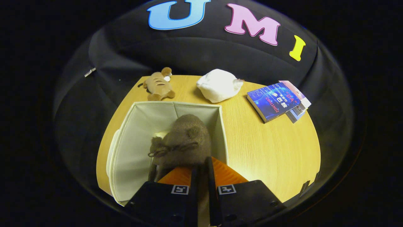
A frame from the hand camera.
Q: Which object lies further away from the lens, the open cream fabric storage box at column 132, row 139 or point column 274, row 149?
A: point column 274, row 149
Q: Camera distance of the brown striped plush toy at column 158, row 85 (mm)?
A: 397mm
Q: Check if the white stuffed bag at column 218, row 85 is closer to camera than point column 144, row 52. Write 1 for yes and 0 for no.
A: 1
